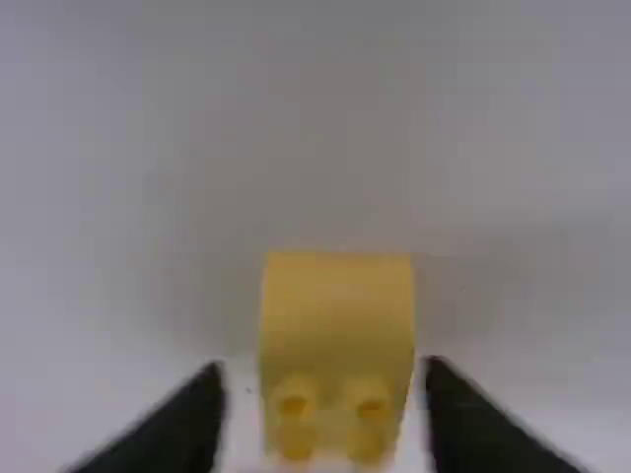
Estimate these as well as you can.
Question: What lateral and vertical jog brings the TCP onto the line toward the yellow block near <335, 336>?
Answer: right: 0.2 centimeters / up: 2.3 centimeters

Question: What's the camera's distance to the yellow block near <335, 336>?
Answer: 7.4 centimeters

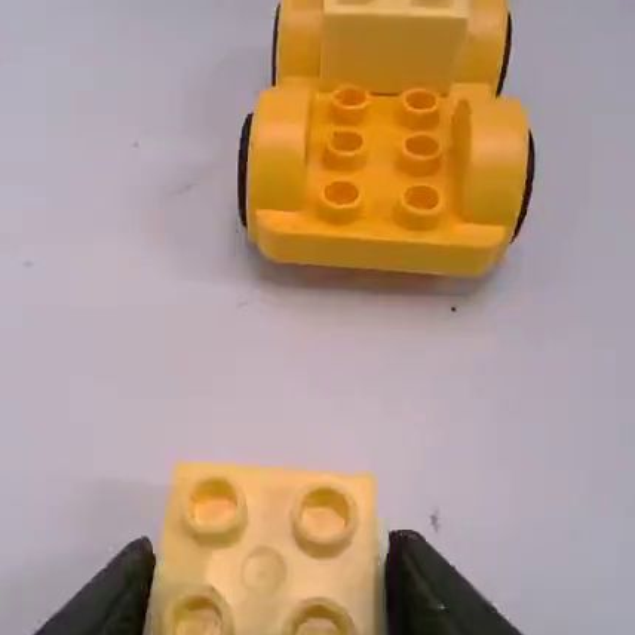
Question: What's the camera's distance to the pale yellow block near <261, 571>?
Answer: 7.8 centimeters

